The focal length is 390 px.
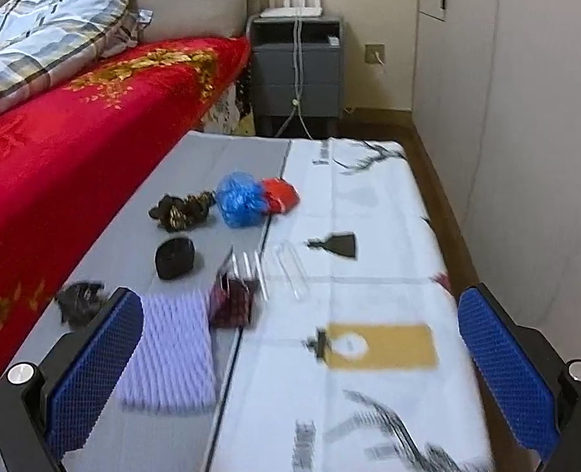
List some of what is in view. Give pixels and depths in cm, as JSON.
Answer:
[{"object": "bench", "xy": [362, 378], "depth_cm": 34.2}]

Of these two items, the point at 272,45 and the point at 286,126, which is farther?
the point at 286,126

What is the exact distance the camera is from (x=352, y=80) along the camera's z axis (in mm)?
1614

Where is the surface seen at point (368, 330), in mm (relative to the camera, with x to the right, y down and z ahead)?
(79, 98, 388)

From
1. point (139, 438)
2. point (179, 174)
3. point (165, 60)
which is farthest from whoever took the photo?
point (165, 60)

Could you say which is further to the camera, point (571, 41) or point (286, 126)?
point (286, 126)

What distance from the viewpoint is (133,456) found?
0.273 metres

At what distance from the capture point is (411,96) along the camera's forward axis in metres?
1.623

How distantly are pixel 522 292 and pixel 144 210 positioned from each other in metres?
0.637

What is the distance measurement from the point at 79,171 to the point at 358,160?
1.579 feet

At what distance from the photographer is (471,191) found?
877 millimetres

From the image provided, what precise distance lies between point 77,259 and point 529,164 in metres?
0.716

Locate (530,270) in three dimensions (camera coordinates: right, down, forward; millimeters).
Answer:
(395, 69, 562)

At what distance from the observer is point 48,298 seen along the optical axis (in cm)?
41.9

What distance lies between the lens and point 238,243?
51.3 cm

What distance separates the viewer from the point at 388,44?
150.0 cm

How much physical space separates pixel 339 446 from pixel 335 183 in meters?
0.434

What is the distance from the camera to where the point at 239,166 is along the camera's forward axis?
2.298ft
